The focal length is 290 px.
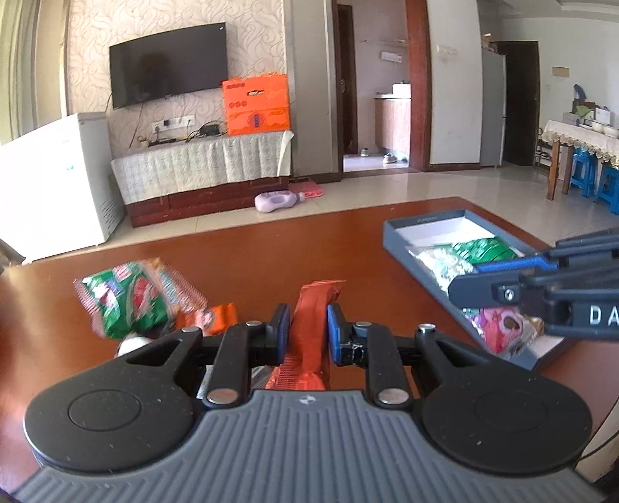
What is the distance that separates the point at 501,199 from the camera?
1953 millimetres

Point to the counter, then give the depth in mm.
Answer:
[347,240], 449 mm

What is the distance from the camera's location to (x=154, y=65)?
61.77 inches

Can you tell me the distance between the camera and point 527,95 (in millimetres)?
3036

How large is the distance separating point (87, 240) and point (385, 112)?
3442 mm

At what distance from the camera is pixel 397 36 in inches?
122.27

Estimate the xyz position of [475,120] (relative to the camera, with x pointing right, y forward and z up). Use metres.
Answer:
(1.860, 2.624, 1.348)

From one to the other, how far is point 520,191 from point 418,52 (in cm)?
164.9

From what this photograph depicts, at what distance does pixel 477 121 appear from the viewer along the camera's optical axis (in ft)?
8.65

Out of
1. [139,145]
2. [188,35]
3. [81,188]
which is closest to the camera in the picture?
[81,188]

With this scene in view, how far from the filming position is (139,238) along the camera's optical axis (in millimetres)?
1570

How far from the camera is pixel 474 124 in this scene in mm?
2638

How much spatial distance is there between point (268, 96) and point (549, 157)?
403.3 cm

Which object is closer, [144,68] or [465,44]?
[144,68]

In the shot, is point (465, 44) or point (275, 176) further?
point (465, 44)

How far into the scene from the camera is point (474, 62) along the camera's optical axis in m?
2.30

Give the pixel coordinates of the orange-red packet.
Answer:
[315,310]

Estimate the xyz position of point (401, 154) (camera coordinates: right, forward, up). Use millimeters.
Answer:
(1107, 3218, 1045)

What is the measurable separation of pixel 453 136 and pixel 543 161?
2050 millimetres
